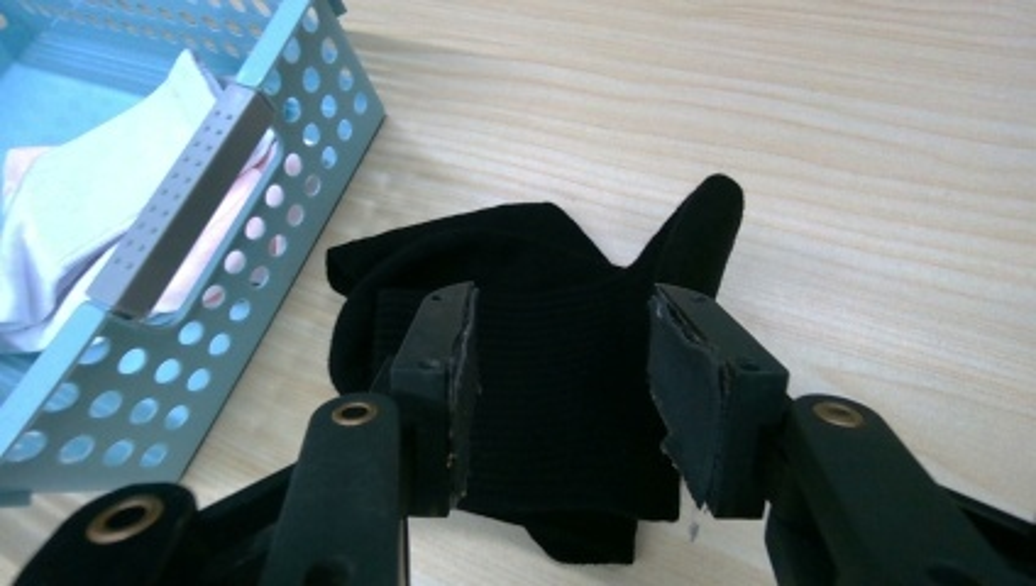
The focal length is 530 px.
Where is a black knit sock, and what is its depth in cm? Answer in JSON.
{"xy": [572, 474], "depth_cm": 16.2}
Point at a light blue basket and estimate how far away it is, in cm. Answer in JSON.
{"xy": [113, 399], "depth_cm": 16.9}
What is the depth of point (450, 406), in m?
0.074
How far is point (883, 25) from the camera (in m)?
0.230
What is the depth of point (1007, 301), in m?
0.181
